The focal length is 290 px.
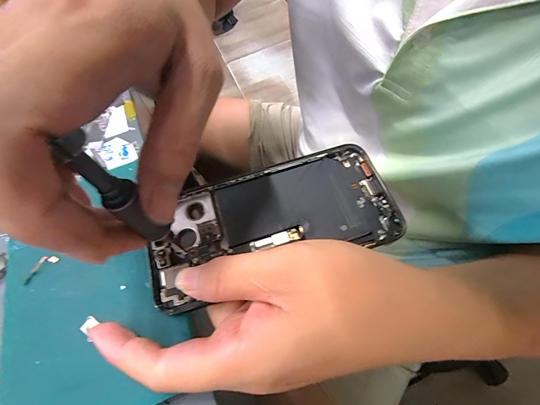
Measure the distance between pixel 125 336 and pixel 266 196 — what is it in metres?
0.114

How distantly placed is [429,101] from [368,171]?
7.0cm

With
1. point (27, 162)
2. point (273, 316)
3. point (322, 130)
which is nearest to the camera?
point (27, 162)

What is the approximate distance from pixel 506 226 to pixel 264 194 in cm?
18.6

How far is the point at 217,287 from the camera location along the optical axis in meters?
0.143

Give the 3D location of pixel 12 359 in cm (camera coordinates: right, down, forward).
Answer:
(-14.7, 9.0, 16.4)

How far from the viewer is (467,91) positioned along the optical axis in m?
0.184

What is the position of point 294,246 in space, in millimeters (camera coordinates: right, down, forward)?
(12, 22, 141)

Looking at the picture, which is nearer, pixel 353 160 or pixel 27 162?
pixel 27 162

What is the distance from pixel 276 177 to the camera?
0.661ft

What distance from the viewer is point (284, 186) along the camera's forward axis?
0.199 m

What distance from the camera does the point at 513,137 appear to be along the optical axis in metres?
0.173

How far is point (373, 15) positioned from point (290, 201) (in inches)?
6.29

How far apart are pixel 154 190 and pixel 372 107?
0.213 metres

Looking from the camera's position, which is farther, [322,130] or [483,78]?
[322,130]

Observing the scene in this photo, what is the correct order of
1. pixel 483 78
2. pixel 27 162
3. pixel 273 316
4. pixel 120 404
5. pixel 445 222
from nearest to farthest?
pixel 27 162, pixel 273 316, pixel 120 404, pixel 483 78, pixel 445 222

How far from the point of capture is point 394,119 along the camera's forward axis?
243mm

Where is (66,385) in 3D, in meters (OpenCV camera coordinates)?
(-0.111, 0.100, 0.156)

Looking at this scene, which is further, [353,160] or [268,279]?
[353,160]

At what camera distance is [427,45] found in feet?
0.635

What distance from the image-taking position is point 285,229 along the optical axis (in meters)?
0.184

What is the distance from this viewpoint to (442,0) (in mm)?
175

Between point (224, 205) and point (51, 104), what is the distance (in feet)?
0.406
